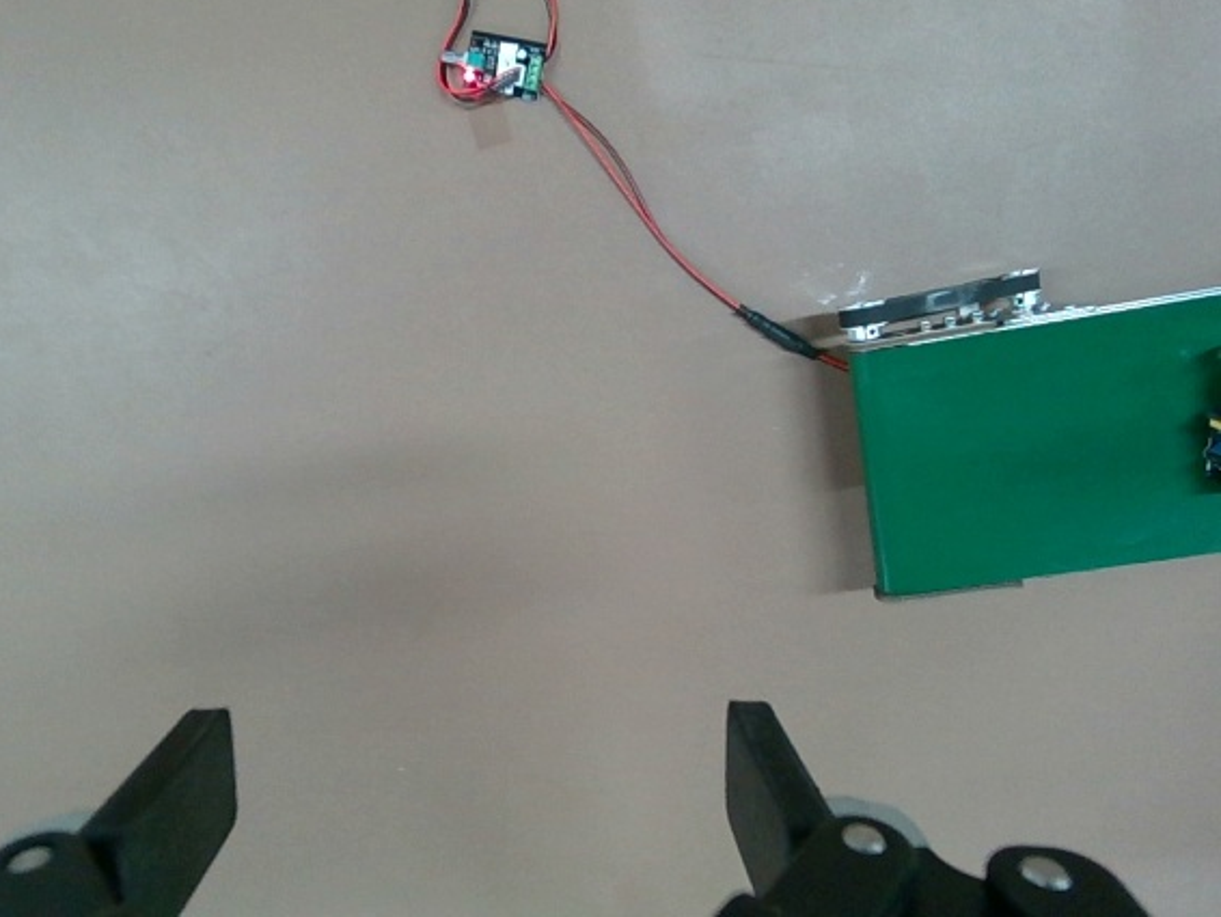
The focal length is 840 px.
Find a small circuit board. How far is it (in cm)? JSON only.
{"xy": [510, 63], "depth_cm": 52.4}
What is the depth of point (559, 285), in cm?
55.4
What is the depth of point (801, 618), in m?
0.573
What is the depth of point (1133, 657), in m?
0.554
